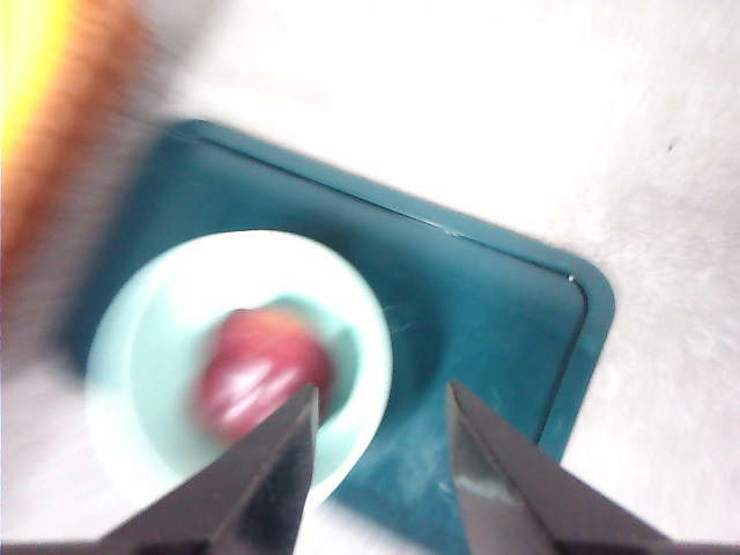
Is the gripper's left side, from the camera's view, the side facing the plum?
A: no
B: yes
B: yes
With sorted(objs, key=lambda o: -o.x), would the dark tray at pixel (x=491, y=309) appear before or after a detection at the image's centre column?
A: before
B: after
A: before
